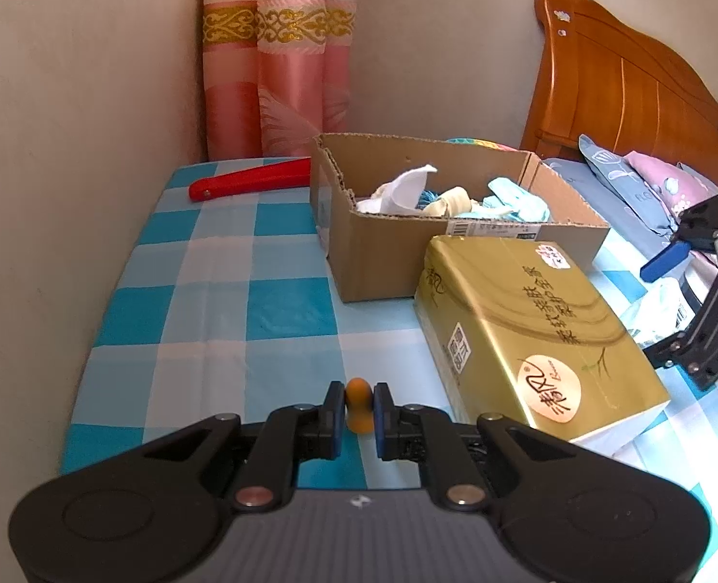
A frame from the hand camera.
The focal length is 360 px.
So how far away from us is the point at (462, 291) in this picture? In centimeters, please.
16.6 centimeters
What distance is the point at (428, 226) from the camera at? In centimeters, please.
20.0 centimeters
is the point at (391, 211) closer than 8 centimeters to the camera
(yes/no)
No
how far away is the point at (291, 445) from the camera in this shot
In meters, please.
0.079 meters
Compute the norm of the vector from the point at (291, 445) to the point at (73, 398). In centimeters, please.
17.1 centimeters
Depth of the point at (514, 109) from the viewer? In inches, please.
41.8 inches
